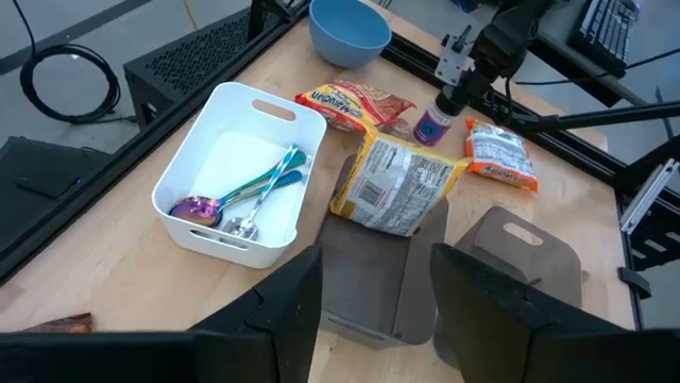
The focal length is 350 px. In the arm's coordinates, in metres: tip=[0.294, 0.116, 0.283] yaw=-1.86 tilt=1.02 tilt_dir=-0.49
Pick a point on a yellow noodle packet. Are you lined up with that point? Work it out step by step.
Yellow noodle packet: at (398, 186)
Spot straight below the gripper: below the picture
Gap right in the picture ≈ 0.116 m
Gap up in the picture ≈ 0.192 m
Picture right, in the arm's axes = (cos(yaw), sin(yaw)) = (cos(-1.86), sin(-1.86)) = (-0.285, -0.958)
Picture up, in the arm's axes = (-sin(yaw), cos(yaw)) = (0.958, -0.285)
Move = gap right · picture right + gap up · picture up = 0.116 · (-0.285, -0.958) + 0.192 · (0.958, -0.285) = (0.151, -0.166) m
New position = tip + move = (0.294, 0.116) + (0.151, -0.166) = (0.445, -0.050) m
Length of the move = √(0.151² + (-0.166)²) = 0.224 m
Lined up (within 0.02 m)? 0.224 ≥ 0.02, so no
